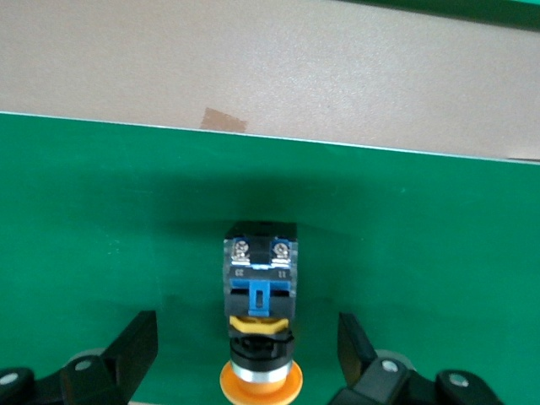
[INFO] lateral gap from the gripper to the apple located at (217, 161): not in this picture
[INFO] pixel of the yellow button: (259, 324)
